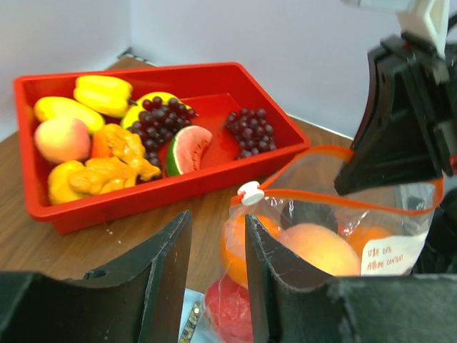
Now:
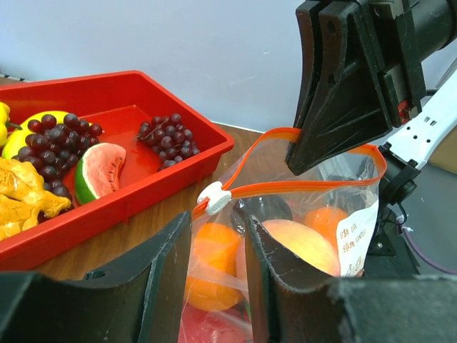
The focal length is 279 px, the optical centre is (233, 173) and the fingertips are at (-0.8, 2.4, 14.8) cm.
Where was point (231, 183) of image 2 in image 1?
[268, 184]
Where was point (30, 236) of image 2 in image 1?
[128, 193]
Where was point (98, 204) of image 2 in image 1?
[179, 179]
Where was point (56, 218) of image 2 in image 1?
[148, 183]
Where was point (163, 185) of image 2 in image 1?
[236, 173]
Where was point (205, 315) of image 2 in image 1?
[237, 287]
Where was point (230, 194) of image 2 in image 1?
[263, 193]
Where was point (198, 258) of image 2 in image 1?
[237, 238]
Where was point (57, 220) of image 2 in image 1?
[148, 185]
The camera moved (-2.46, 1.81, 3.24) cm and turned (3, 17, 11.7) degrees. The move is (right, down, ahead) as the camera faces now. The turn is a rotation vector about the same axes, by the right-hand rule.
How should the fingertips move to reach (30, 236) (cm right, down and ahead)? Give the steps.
Same point in image 1: (128, 193)
Lens distortion: small, but the shift is too small to rely on once the turn is undone
Depth ≈ 26.5 cm
Right of the camera ≈ -19.5 cm
Down from the camera ≈ 6.1 cm
From the fingertips = (right, down, depth) - fingertips = (-19.5, 6.1, 26.5) - (-0.8, 2.4, 14.8) = (-18.7, 3.7, 11.7) cm
Is that point where the fingertips would close? no
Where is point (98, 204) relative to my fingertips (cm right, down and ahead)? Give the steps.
Same point in image 1: (179, 179)
Lens distortion: small
With the camera's turn undone = (179, 179) rotated by (-3, -17, -11.7) degrees = (90, 216)
Parallax in y = 216 - 204 = 12 px
Pixels from centre = 216 - 173 = 43 px
Depth = (focal length · move down - pixels from centre · move ahead) / parallax = (279 · 1.81 - 43 · 3.24) / 12 = (504.99 - 139.32) / 12 = 365.67 / 12 = 30.5 cm
Right of the camera = (x - centre x) · depth / focal length = (98 - 233) · 30.5 / 279 = -14.8 cm
Down from the camera = (y - centre y) · depth / focal length = (204 - 173) · 30.5 / 279 = 3.4 cm
From the fingertips = (right, down, depth) - fingertips = (-14.8, 3.4, 30.5) - (-0.8, 2.4, 14.8) = (-14.0, 1.0, 15.7) cm
Is that point where the fingertips would close? no
